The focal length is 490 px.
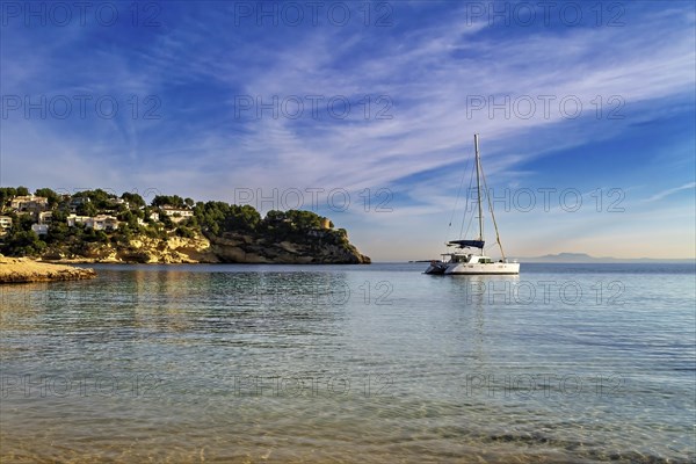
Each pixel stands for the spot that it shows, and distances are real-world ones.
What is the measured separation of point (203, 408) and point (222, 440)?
1.82 m

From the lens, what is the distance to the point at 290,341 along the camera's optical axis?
1830 cm

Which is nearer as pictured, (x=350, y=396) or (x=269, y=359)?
(x=350, y=396)

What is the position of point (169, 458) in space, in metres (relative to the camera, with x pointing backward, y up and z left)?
(-7.46, -3.47, 2.73)

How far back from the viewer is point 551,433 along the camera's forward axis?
885 centimetres

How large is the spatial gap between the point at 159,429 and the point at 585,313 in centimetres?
2783

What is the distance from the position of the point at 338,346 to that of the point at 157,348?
6151 millimetres

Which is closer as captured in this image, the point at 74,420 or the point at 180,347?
the point at 74,420

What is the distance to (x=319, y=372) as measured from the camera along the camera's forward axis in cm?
1315

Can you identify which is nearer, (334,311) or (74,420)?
(74,420)

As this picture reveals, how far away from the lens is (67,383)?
11.7 meters

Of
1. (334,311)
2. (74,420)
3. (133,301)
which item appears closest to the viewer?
(74,420)

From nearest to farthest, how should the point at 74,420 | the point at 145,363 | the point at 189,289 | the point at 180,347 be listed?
the point at 74,420
the point at 145,363
the point at 180,347
the point at 189,289

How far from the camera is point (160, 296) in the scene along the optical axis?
39219 millimetres

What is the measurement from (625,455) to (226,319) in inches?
793

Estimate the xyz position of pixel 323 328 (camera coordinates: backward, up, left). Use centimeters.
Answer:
(-2184, -434, 112)

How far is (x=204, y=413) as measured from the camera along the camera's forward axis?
9.57m

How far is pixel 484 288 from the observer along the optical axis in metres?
53.8

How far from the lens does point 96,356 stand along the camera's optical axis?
1491 centimetres

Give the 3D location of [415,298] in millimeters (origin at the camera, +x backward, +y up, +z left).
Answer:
(-40750, -5574, -5671)

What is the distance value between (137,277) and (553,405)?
67.6 metres

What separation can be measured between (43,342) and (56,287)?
35199 mm

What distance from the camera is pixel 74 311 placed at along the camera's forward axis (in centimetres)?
2755
